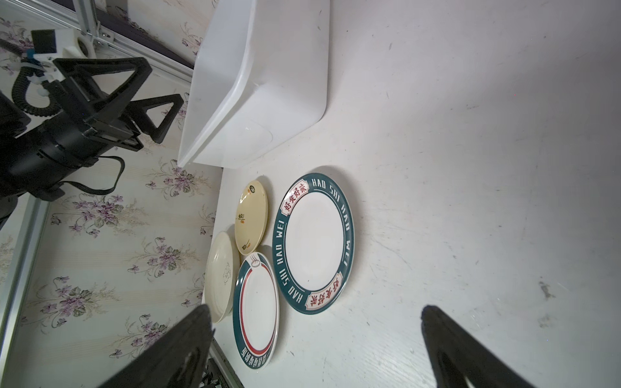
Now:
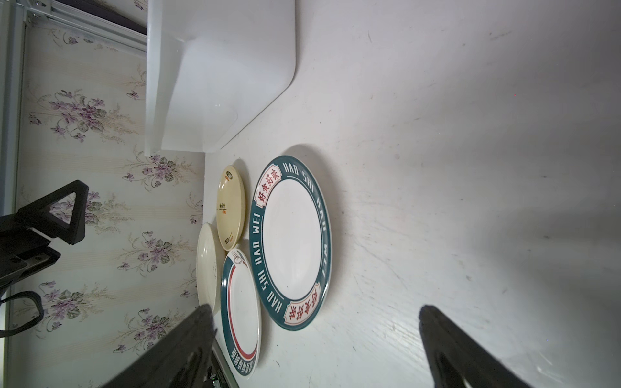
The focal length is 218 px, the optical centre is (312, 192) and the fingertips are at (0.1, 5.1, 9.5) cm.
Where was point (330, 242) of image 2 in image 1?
[353, 238]
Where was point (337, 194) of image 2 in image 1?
[357, 203]
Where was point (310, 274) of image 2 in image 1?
[332, 267]
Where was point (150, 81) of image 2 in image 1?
[221, 109]
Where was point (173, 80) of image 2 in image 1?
[235, 111]
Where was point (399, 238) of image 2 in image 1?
[407, 234]
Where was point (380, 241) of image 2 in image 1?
[392, 237]
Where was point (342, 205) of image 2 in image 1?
[361, 211]
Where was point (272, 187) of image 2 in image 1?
[298, 198]
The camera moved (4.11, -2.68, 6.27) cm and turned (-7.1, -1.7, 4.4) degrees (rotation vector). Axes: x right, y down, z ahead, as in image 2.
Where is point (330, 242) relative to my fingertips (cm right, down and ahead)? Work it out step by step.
Match in image 1: (353, 238)
Lens distortion: small
Corrected for the turn = (353, 238) rotated by (7.1, 1.7, -4.4) degrees = (361, 207)
Disparity in y = 207 - 242 = -35 px
Pixels from centre = 207 - 192 = 15 px
Depth = (focal length · move down - pixels from centre · move ahead) / disparity = (218 · (-2.68) - 15 · 6.27) / (-35) = (-584.24 - 94.05) / (-35) = -678.29 / (-35) = 19.4 cm
Right of the camera ≈ 1.7 cm
Down from the camera ≈ 4.1 cm
Offset = (right, down, depth) - fingertips = (1.7, 4.1, 19.4) - (0.1, 5.1, 9.5) = (1.6, -1.0, 9.9) cm
Between the fingers? no
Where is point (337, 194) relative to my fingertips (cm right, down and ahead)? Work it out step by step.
Match in image 1: (357, 203)
Lens distortion: small
Corrected for the turn = (357, 203) rotated by (7.1, 1.7, -4.4) degrees = (364, 172)
Disparity in x = 364 - 337 = 27 px
Pixels from centre = 364 - 312 = 52 px
Depth = (focal length · move right - pixels from centre · move ahead) / disparity = (218 · 4.11 - 52 · 6.27) / 27 = (895.98 - 326.04) / 27 = 569.94 / 27 = 21.1 cm
Right of the camera = (x - centre x) · depth / focal length = (337 - 312) · 21.1 / 218 = 2.4 cm
Down from the camera = (y - centre y) · depth / focal length = (194 - 192) · 21.1 / 218 = 0.2 cm
Offset = (right, down, depth) - fingertips = (2.4, 0.2, 21.1) - (0.1, 5.1, 9.5) = (2.3, -4.9, 11.6) cm
Between the fingers? no
